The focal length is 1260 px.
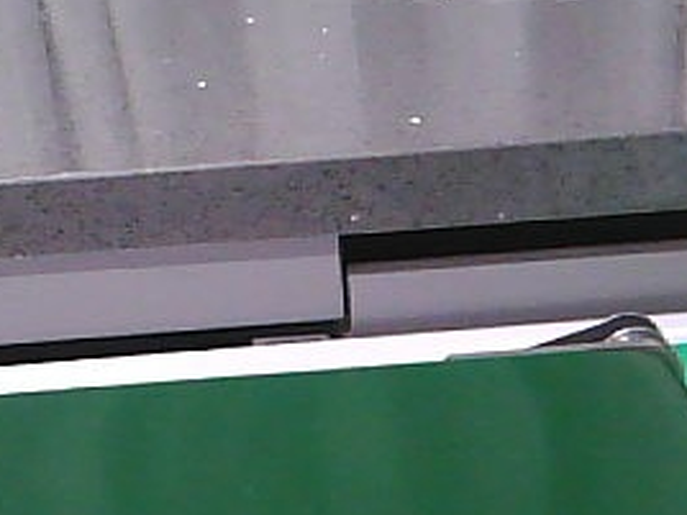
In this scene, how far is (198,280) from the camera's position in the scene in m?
0.614

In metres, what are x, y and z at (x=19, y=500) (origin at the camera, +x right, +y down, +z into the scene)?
(-0.096, 0.072, 0.367)

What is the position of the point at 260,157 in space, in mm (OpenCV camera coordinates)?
(-39, -47, 591)

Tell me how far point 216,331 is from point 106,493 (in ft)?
0.861

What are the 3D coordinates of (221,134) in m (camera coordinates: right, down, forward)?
(-0.061, -0.061, 0.633)

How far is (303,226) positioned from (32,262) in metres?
0.133

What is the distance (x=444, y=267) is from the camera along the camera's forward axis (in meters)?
0.621

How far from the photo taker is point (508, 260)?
0.622 meters

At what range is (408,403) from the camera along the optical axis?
0.408m

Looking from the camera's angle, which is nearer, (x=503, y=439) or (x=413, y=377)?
(x=503, y=439)

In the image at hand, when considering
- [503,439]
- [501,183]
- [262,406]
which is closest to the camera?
[503,439]

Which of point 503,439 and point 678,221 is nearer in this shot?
point 503,439

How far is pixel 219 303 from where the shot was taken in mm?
621

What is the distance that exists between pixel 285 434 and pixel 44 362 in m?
0.270

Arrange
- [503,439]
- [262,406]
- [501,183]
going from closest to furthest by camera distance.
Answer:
[503,439], [262,406], [501,183]

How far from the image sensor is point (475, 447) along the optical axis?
14.95 inches

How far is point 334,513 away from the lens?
0.351m

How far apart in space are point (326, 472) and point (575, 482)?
0.072 metres

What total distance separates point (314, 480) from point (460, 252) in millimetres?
273

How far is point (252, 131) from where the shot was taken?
0.635 meters

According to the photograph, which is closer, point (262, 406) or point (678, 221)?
point (262, 406)

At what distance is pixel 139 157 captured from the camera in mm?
604

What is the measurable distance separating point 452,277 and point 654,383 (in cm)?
22.0
